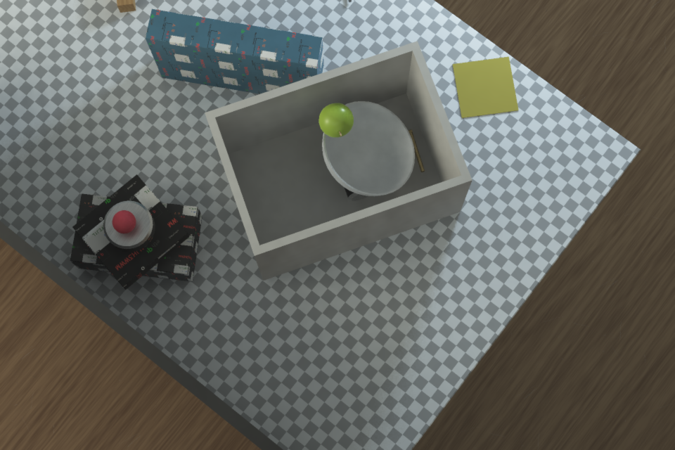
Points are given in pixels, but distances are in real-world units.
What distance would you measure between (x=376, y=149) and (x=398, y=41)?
234mm

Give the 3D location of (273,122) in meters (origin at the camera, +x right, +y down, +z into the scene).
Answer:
(-0.115, -0.182, 2.174)

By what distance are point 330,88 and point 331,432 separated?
1.969ft

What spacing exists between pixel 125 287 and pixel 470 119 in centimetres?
70.3

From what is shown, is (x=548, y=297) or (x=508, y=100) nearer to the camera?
(x=508, y=100)

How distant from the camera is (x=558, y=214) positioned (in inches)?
87.74

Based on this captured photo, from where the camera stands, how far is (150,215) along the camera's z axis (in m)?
2.096

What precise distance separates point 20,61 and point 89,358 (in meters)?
0.791

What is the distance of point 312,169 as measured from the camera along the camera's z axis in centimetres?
224.8

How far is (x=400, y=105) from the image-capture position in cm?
227.5

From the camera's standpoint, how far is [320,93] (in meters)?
2.115

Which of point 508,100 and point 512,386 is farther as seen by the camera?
point 512,386

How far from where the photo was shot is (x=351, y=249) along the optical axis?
221.2 cm

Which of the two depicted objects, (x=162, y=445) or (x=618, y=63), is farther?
(x=618, y=63)

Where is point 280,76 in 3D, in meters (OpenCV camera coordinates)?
(-0.102, -0.263, 2.171)

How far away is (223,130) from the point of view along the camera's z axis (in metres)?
2.121

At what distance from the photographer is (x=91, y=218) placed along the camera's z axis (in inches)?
83.84

